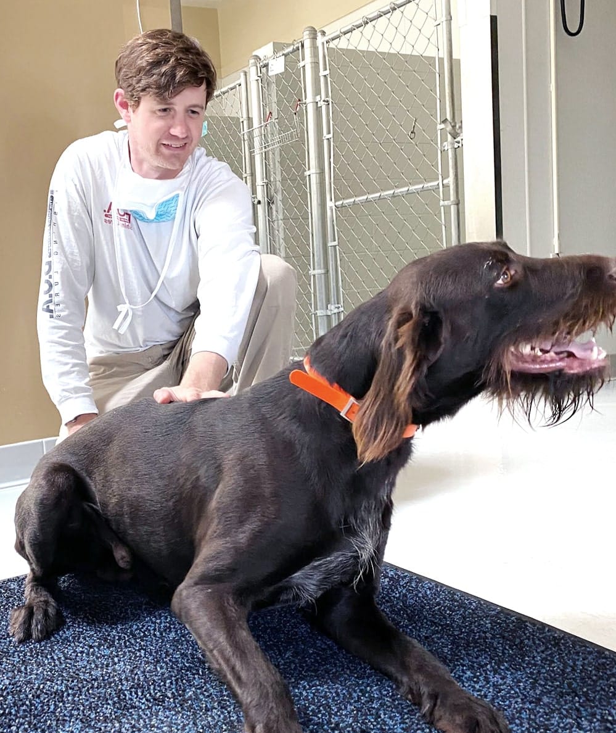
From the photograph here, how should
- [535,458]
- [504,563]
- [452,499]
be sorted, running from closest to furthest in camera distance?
[504,563] < [452,499] < [535,458]

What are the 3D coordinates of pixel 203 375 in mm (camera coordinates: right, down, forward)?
(-299, 26, 2197)

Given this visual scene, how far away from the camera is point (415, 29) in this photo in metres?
6.14

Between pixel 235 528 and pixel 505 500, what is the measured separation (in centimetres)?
142

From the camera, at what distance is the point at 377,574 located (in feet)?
5.14

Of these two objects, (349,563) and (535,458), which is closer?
(349,563)

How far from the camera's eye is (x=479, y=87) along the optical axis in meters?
4.50

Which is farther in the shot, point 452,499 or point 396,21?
point 396,21

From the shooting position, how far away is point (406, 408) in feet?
4.28

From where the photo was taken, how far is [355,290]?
492cm

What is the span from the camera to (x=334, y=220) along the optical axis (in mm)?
4475

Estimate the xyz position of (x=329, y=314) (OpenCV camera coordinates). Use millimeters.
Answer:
(126, -300, 4480)

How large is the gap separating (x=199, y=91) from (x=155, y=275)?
2.06 ft

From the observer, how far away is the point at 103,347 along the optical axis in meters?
2.78

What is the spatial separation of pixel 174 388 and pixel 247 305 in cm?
52

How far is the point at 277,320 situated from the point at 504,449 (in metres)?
1.32

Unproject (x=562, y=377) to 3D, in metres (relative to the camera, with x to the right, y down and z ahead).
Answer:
(0.47, 0.02, 1.43)

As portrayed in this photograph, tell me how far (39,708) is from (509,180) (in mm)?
4027

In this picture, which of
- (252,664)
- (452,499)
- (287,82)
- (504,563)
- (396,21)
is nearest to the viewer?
(252,664)

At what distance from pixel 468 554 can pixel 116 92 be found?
1.80 meters

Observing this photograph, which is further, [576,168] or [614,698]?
[576,168]

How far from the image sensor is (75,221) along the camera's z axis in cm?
257

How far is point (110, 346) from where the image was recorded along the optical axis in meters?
2.76
